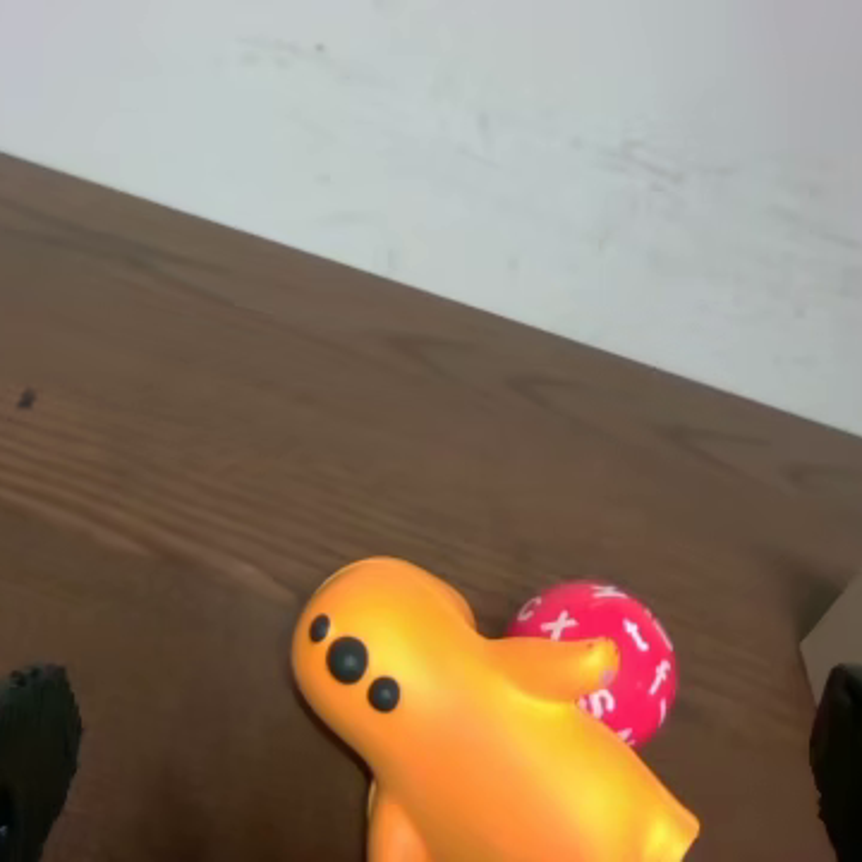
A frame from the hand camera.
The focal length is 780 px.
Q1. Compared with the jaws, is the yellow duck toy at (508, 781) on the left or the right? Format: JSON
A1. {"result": "right"}

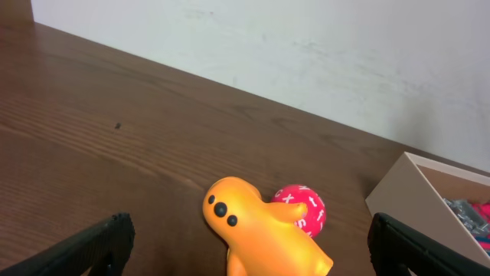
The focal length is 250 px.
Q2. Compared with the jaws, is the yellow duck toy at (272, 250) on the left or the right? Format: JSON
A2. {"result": "right"}

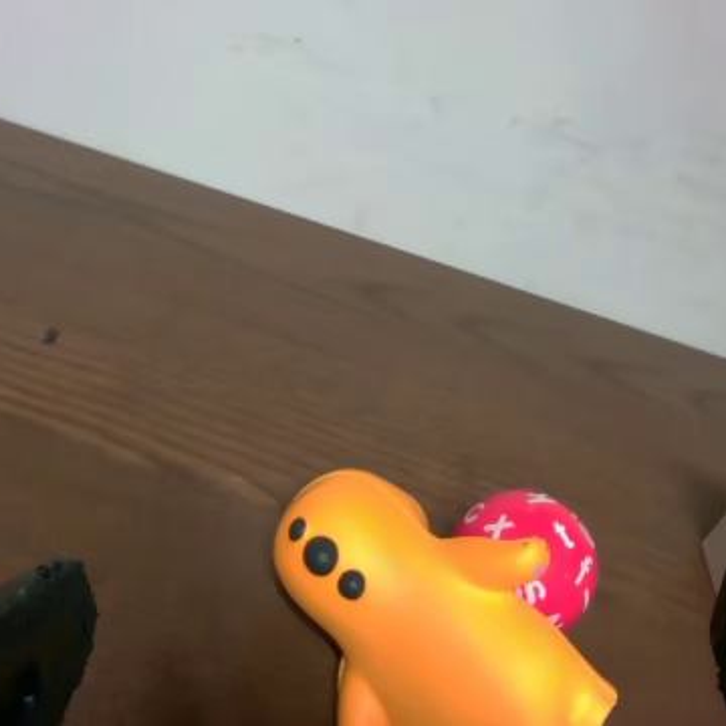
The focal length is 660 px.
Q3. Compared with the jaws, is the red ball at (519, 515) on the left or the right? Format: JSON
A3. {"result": "right"}

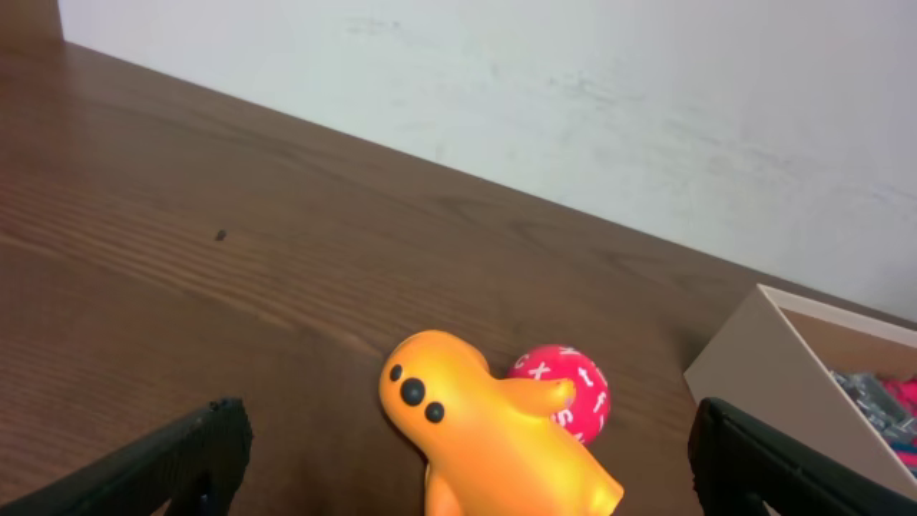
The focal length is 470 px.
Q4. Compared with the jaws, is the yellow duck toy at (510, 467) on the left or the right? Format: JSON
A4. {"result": "right"}

